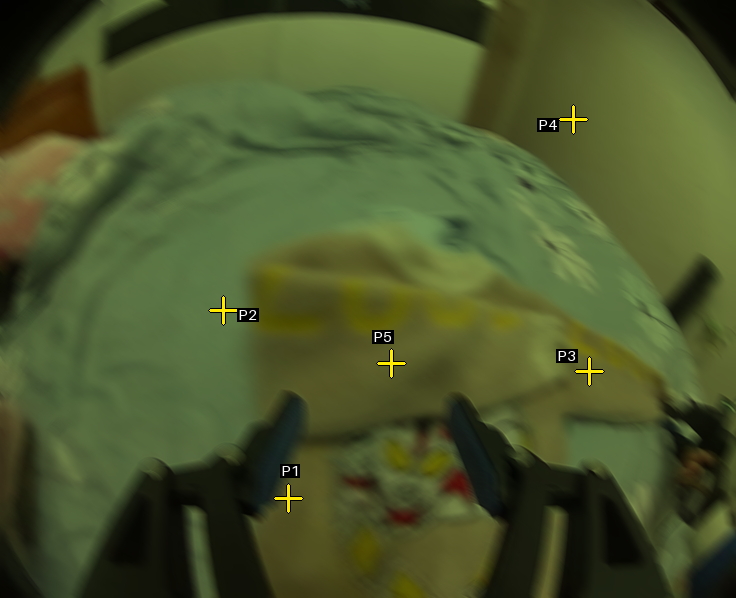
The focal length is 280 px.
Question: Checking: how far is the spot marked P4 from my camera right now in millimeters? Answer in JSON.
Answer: {"result_mm": 1412}

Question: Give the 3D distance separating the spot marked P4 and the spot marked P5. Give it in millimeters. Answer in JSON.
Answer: {"result_mm": 2611}

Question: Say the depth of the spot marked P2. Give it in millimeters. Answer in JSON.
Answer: {"result_mm": 293}

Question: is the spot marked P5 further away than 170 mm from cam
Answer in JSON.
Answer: {"result": true}

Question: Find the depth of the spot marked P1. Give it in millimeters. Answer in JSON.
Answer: {"result_mm": 200}

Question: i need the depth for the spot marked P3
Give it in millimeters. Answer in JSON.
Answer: {"result_mm": 306}

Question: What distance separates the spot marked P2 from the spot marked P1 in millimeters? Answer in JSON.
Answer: {"result_mm": 212}

